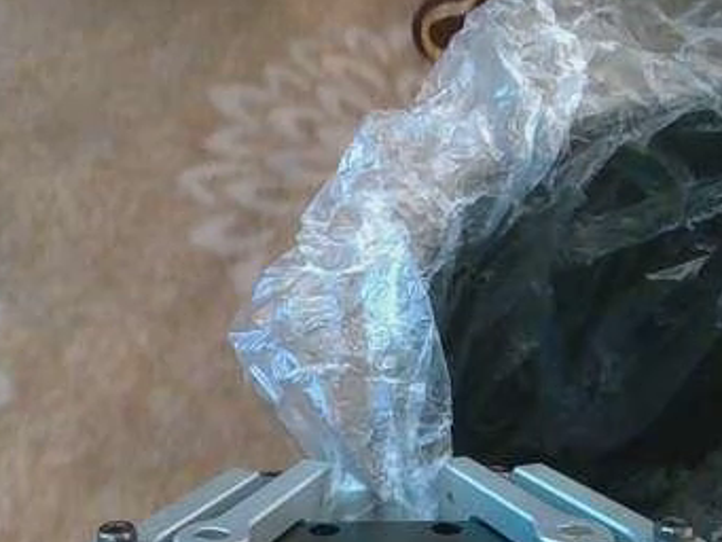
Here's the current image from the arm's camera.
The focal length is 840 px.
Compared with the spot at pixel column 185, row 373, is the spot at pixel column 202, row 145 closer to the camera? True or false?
false
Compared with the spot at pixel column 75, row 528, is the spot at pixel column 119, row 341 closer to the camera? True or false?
false
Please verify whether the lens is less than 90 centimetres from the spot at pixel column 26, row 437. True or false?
true
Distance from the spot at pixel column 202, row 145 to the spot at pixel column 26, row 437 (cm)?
My estimate is 26 centimetres.
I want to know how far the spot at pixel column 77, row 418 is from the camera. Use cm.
It's about 46 centimetres away.
